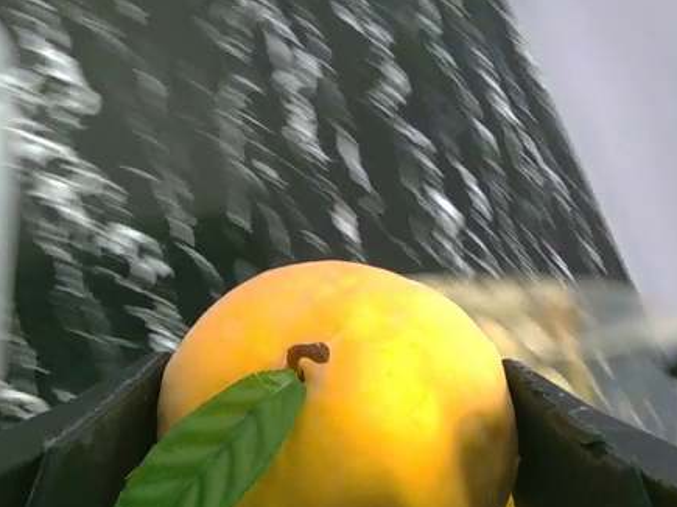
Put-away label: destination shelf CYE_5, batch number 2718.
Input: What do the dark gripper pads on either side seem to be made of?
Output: They seem to be made of a dark, rubbery material.
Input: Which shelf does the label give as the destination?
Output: The label gives shelf CYE_5 as the destination.
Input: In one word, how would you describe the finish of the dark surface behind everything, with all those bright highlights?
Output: Shiny
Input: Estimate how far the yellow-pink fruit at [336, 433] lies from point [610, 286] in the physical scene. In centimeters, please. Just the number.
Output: 69
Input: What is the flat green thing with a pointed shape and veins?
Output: An artificial-looking leaf
